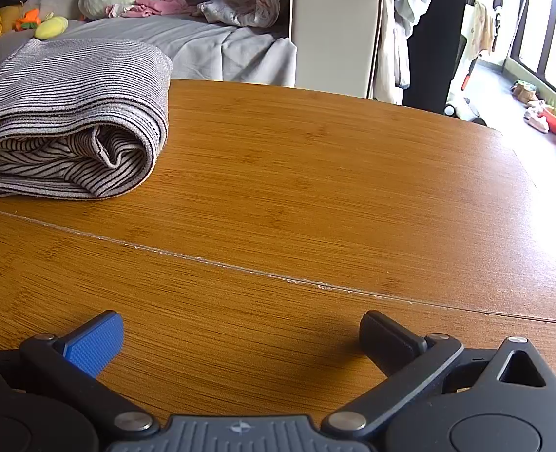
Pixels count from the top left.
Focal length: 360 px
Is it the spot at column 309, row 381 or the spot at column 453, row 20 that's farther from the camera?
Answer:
The spot at column 453, row 20
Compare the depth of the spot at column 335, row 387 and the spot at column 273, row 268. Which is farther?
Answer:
The spot at column 273, row 268
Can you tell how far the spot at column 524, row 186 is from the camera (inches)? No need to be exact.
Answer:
Approximately 11in
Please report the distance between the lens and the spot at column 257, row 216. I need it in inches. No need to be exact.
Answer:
Approximately 8in
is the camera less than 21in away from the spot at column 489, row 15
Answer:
No
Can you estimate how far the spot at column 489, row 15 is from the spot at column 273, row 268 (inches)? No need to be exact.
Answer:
Approximately 73in
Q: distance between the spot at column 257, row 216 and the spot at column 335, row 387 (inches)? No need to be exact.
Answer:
Approximately 4in
